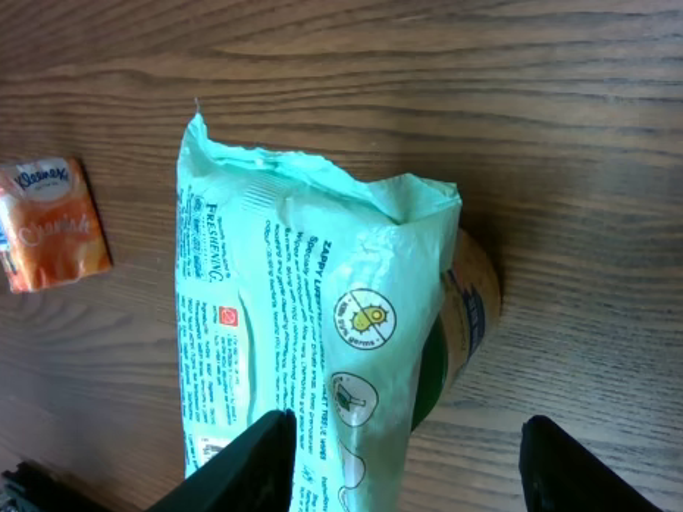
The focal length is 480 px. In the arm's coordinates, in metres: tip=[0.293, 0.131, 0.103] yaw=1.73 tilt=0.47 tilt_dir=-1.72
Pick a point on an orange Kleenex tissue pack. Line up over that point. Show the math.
Orange Kleenex tissue pack: at (35, 199)
Going straight down, the gripper lands at: (533, 279)
Error right in the image ≈ -0.290 m
Error up in the image ≈ 0.015 m
Image right, in the arm's axes = (cos(yaw), sin(yaw)) = (cos(1.73), sin(1.73)) = (-0.159, 0.987)
Image up, in the arm's axes = (-sin(yaw), cos(yaw)) = (-0.987, -0.159)
Move = error right · image right + error up · image up = -0.290 · (-0.159, 0.987) + 0.015 · (-0.987, -0.159) = (0.031, -0.289) m
Goal = tip + move = (0.293, 0.131) + (0.031, -0.289) = (0.324, -0.158) m
Distance to move = √(0.031² + (-0.289)²) = 0.291 m
Already lined up (within 0.02 m)? 0.291 ≥ 0.02, so no
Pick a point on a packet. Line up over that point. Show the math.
Packet: at (316, 250)
Going straight down, the gripper lands at: (533, 279)
Error right in the image ≈ -0.023 m
Error up in the image ≈ 0.034 m
Image right, in the arm's axes = (cos(yaw), sin(yaw)) = (cos(1.73), sin(1.73)) = (-0.159, 0.987)
Image up, in the arm's axes = (-sin(yaw), cos(yaw)) = (-0.987, -0.159)
Move = error right · image right + error up · image up = -0.023 · (-0.159, 0.987) + 0.034 · (-0.987, -0.159) = (-0.030, -0.028) m
Goal = tip + move = (0.293, 0.131) + (-0.030, -0.028) = (0.263, 0.103) m
Distance to move = √((-0.030)² + (-0.028)²) = 0.041 m
Already lined up (within 0.02 m)? 0.041 ≥ 0.02, so no
